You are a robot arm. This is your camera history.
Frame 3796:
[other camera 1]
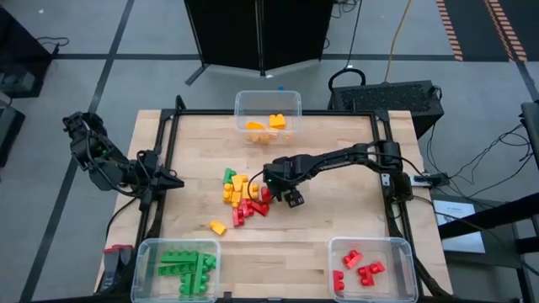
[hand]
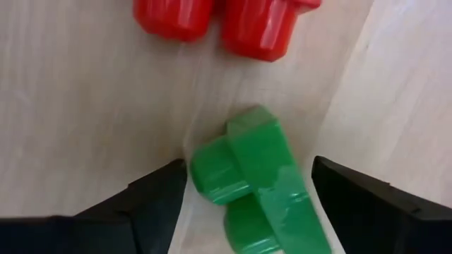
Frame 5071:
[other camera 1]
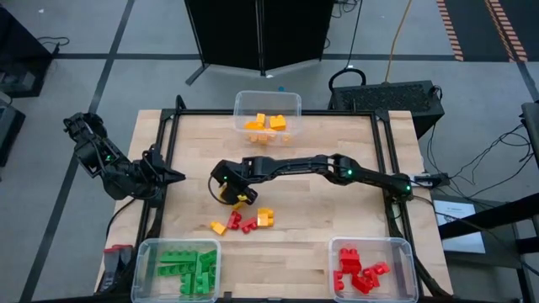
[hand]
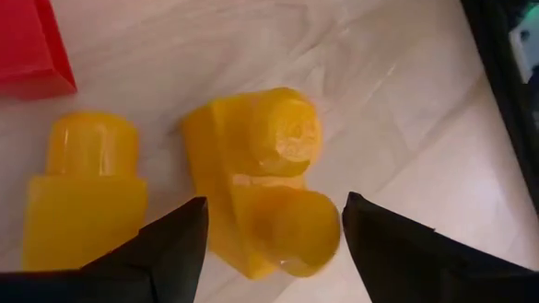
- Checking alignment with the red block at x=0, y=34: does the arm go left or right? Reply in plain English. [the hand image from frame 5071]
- My answer: left.
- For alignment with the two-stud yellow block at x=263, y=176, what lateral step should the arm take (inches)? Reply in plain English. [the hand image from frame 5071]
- About 0.2 inches to the left.
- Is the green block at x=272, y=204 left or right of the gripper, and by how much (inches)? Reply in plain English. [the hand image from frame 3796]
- Best guess: 0.2 inches to the right.
